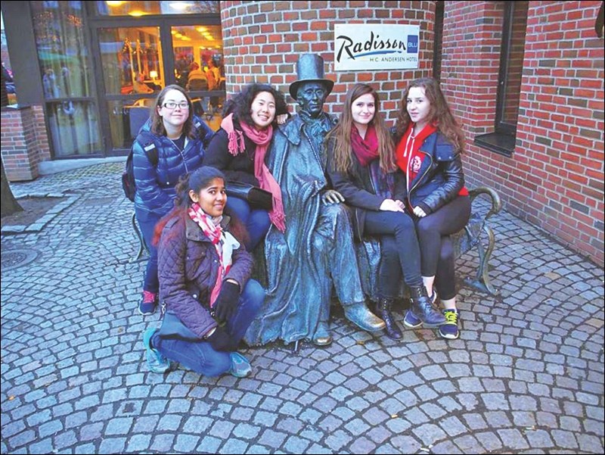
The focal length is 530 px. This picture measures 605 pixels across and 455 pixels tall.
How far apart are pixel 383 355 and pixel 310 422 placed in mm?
791

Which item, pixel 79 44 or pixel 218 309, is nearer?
pixel 218 309

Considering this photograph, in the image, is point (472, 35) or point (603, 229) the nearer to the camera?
point (603, 229)

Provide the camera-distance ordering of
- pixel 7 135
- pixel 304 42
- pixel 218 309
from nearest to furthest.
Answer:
1. pixel 218 309
2. pixel 304 42
3. pixel 7 135

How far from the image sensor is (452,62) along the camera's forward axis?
7.68 m

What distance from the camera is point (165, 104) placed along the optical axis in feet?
12.9

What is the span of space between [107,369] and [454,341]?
225 centimetres

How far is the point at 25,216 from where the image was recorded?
21.6 ft

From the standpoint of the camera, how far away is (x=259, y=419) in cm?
280

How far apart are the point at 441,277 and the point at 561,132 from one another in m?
2.45

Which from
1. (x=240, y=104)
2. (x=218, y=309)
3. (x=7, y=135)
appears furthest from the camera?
(x=7, y=135)

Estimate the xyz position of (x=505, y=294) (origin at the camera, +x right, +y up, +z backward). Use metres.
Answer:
(1.58, -0.52, -4.11)

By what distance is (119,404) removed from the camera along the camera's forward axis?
9.72 feet

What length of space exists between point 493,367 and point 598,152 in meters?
2.43

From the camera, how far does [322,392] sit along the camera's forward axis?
3.02 metres

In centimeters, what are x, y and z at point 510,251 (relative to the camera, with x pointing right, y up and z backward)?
(194, -23, -491)

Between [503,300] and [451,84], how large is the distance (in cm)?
465

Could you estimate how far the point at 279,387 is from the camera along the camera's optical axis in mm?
3090

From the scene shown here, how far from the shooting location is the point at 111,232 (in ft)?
19.7

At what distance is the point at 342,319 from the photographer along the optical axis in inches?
151

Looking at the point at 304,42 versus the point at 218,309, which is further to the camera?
the point at 304,42

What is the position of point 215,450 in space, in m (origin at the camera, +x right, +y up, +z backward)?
(-0.42, -1.09, -2.59)

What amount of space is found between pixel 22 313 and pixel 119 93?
6332mm
